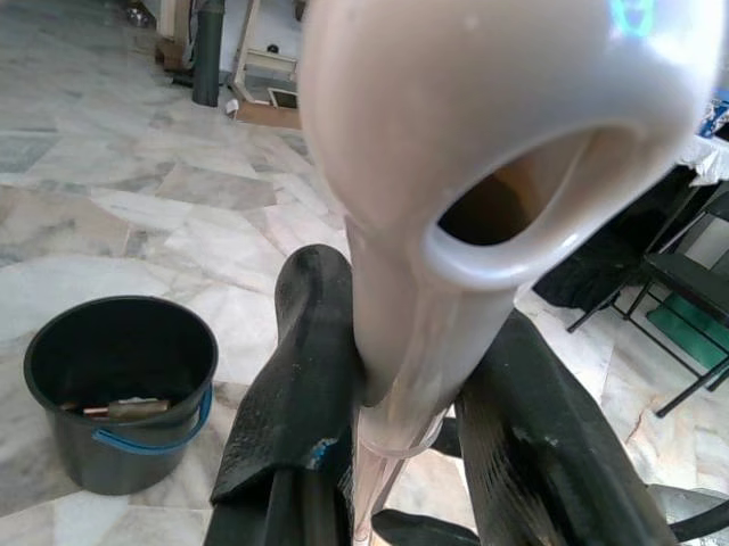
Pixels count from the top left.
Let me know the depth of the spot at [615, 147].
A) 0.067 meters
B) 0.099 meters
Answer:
A) 0.067 meters
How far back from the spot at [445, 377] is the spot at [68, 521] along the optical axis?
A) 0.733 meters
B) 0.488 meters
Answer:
A) 0.733 meters
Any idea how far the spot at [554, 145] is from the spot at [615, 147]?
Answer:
0.009 meters
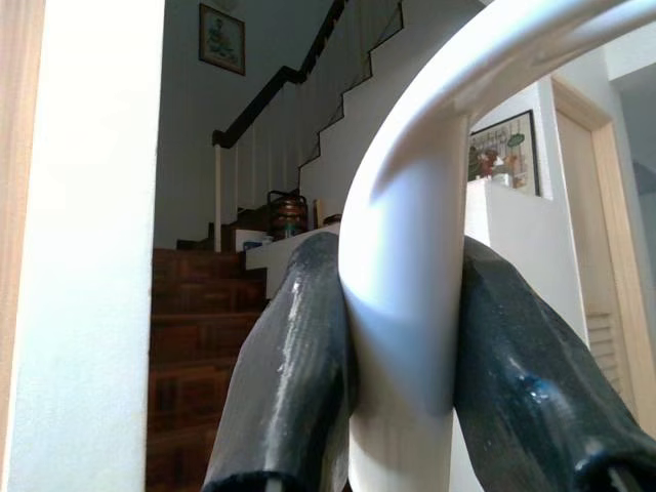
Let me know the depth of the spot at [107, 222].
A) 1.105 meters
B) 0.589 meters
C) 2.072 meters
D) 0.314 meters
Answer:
B) 0.589 meters
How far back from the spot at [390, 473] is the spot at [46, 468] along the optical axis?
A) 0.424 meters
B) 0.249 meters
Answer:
A) 0.424 meters
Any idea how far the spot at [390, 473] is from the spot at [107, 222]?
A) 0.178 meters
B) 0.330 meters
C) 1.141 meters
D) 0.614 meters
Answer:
D) 0.614 meters
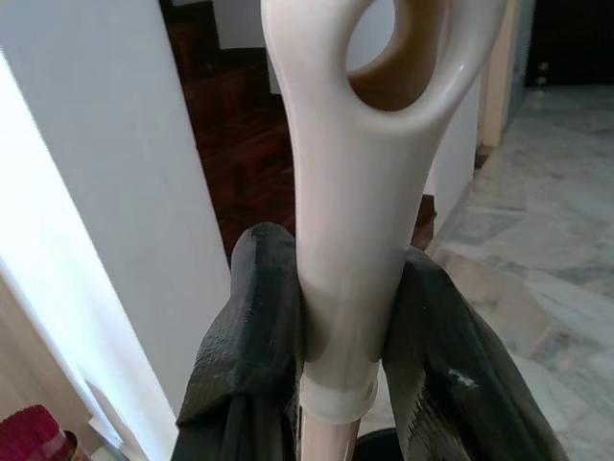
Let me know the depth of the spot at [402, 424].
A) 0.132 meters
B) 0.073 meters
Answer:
B) 0.073 meters
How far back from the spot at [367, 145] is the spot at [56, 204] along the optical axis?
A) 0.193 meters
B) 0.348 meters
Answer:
B) 0.348 meters
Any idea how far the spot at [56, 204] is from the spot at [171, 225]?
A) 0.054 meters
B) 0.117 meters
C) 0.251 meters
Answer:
B) 0.117 meters
